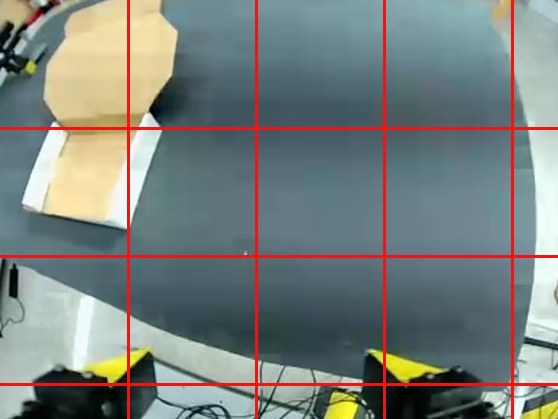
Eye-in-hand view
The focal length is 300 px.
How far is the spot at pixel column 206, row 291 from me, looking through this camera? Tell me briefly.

Depth: 309 millimetres.

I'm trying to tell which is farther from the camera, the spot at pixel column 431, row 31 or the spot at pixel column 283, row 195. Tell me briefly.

The spot at pixel column 431, row 31, by depth.

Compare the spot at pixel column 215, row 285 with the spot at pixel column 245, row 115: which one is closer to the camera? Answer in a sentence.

The spot at pixel column 215, row 285 sits closer.

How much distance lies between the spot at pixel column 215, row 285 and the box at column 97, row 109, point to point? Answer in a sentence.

I'd say 292 millimetres.

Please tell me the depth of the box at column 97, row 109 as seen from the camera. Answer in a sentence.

Its depth is about 350 millimetres.

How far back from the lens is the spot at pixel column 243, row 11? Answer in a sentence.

I'd say 440 millimetres.

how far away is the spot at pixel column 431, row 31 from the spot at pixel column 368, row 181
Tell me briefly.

Roughly 312 millimetres.

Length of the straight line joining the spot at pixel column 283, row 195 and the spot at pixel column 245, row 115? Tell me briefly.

121 millimetres

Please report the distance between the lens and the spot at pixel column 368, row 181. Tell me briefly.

About 324 millimetres.

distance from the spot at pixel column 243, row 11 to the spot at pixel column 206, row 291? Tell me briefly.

About 449 millimetres.

